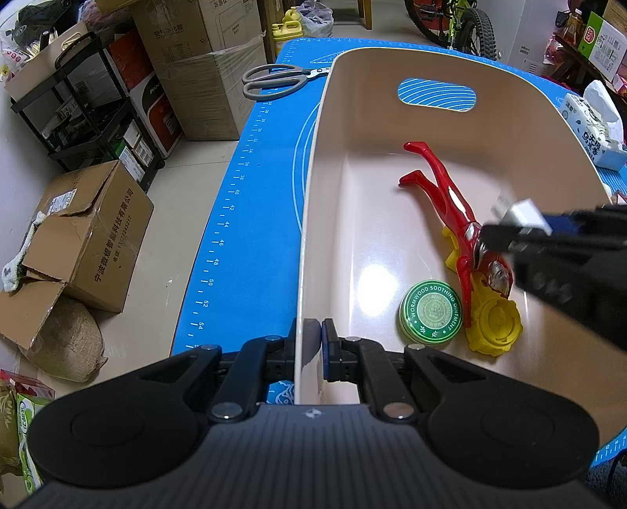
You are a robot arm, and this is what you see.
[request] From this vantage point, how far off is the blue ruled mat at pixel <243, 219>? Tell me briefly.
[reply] Somewhere near 270mm.
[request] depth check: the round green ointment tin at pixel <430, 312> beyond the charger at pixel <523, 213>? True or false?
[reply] true
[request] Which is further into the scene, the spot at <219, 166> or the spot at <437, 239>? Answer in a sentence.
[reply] The spot at <219, 166>, it's more distant.
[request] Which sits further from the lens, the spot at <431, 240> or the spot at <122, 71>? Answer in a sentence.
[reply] The spot at <122, 71> lies farther out.
